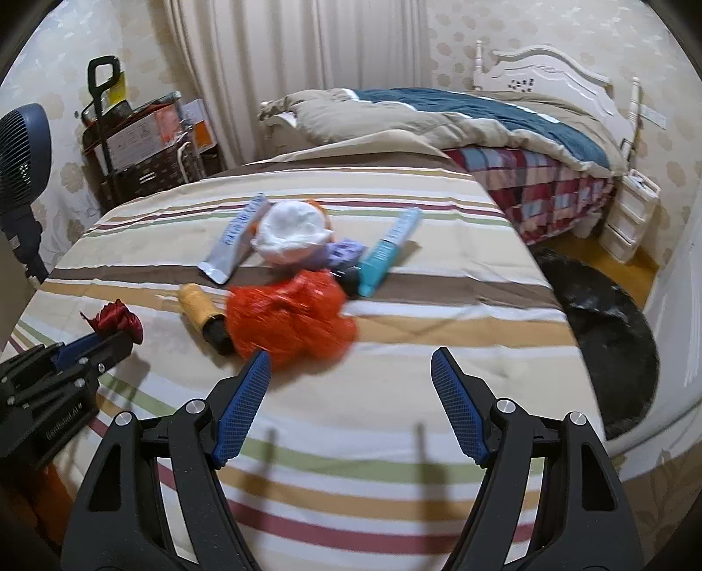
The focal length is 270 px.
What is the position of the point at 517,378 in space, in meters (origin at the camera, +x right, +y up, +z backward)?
(0.103, -0.059, -0.140)

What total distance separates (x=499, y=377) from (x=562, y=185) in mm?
1028

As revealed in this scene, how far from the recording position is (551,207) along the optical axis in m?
0.78

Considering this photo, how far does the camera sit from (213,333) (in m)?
0.16

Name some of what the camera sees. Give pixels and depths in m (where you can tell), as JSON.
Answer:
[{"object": "white wad", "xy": [291, 232], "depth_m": 0.184}, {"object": "orange plastic bag", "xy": [289, 320], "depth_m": 0.147}, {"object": "dark rug", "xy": [614, 333]}, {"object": "yellow bottle", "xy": [202, 307], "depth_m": 0.170}, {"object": "silver tube", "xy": [237, 242], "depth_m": 0.229}, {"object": "teal tube", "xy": [388, 252], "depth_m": 0.212}]

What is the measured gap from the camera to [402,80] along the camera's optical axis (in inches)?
72.91

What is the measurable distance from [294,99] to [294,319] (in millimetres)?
1152

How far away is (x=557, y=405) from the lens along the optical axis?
12.0cm

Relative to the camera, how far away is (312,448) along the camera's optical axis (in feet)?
0.40

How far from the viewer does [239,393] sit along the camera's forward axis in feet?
0.27

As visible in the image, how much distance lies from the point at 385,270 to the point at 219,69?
1.98 m

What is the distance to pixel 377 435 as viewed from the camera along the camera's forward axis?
127mm

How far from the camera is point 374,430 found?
0.423ft

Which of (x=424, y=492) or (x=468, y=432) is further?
(x=424, y=492)

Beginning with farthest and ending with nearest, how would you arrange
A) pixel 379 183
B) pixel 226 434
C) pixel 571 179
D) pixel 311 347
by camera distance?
pixel 571 179, pixel 379 183, pixel 311 347, pixel 226 434

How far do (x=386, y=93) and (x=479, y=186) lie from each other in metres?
1.03

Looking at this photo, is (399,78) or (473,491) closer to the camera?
(473,491)

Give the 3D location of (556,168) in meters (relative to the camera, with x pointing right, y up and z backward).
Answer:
(0.709, 0.399, -0.677)
